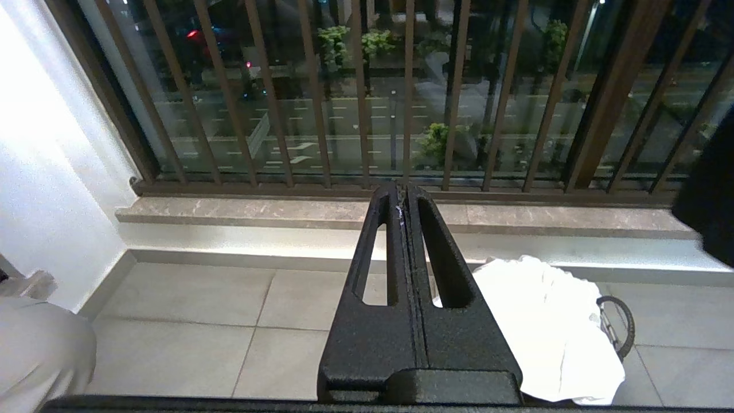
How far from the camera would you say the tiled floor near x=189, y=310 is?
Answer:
1306 millimeters
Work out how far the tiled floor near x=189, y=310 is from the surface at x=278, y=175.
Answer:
572 millimeters
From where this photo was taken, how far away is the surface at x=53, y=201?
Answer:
1144 millimeters
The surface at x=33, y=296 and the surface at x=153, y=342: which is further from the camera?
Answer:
the surface at x=153, y=342
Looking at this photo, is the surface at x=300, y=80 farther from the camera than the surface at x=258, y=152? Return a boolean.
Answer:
false
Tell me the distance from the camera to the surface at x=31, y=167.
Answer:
1075 millimeters
